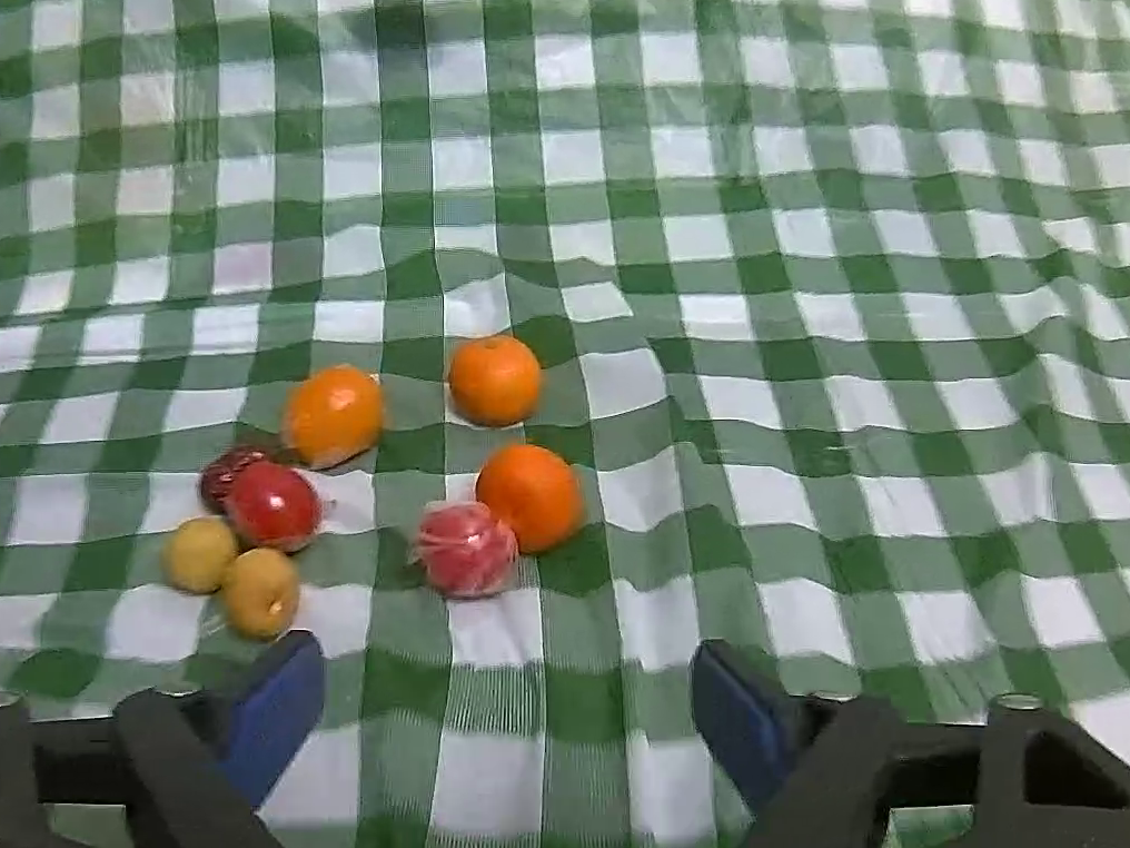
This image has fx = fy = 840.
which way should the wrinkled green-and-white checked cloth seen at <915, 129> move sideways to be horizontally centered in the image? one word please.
Left
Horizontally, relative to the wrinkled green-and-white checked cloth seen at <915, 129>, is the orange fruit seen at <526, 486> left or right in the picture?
Left
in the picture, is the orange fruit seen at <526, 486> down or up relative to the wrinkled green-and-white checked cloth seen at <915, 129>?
Down
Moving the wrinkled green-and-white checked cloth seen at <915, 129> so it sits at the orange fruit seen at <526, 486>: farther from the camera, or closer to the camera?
Closer
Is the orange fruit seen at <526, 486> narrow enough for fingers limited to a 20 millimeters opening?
No
